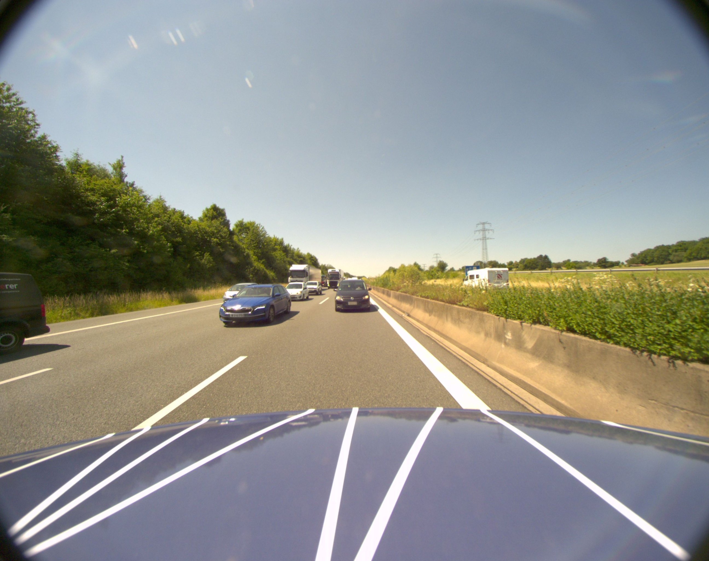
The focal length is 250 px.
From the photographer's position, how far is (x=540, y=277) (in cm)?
3317

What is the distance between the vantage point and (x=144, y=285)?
73.5 ft

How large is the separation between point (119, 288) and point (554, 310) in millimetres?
25413

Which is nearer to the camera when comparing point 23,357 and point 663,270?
point 23,357

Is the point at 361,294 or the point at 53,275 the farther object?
the point at 53,275

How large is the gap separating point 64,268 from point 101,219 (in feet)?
16.2

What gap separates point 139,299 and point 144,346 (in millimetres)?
12341

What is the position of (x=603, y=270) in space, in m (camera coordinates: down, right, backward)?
(-1.38, 27.04, -27.17)

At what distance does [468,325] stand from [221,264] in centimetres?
4004

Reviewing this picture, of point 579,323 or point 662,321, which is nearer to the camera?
point 662,321

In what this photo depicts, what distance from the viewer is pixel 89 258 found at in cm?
1608

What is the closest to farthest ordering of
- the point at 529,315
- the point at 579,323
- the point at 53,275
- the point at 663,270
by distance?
the point at 579,323
the point at 529,315
the point at 53,275
the point at 663,270

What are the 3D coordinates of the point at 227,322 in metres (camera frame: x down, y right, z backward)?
(1.33, -4.37, -8.49)

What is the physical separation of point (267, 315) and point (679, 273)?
32.5m

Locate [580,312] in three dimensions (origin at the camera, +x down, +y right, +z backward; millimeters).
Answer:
(345, 2686, -2983)

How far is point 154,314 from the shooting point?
13484 millimetres

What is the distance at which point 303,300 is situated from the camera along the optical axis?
1961cm

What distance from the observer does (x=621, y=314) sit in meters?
2.65

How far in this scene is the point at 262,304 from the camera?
29.6 feet

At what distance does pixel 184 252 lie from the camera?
2931cm

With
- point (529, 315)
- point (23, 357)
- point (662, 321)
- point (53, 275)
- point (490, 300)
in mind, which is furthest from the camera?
point (53, 275)

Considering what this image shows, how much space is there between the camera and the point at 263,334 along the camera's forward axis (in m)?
8.03

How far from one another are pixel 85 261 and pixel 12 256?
3708 mm
